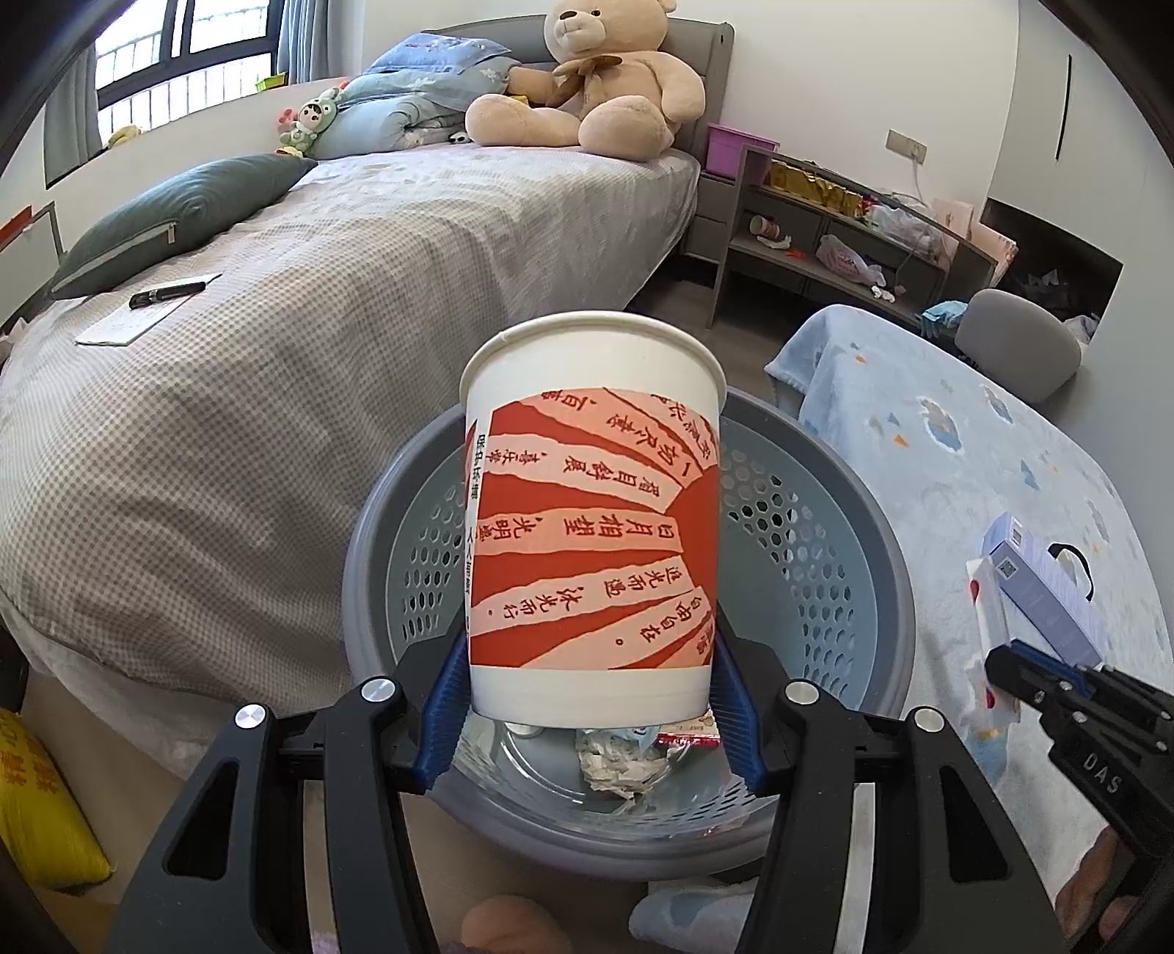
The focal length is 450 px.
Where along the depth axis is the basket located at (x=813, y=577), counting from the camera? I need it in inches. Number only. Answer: 9.8
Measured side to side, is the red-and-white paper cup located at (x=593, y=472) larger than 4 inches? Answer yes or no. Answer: No
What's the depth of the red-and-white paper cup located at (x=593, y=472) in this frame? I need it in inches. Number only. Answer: 3.6
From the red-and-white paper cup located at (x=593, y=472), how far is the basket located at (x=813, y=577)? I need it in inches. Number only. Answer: 8.4
